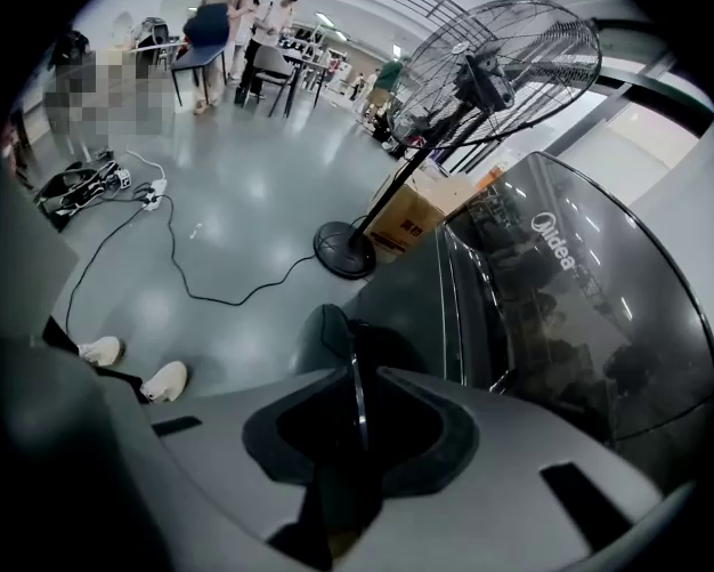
The distance from the camera to point (460,364) comes out to 8.7 centimetres.
Point (447,153) appears at a camera distance of 198.4 centimetres.
The range offset of point (305,184) beyond point (473,364) is 107.6 centimetres.
Comparing point (249,276) and point (249,336), the more distant object is point (249,276).
The camera sees point (262,166) at a depth of 103.6 centimetres.
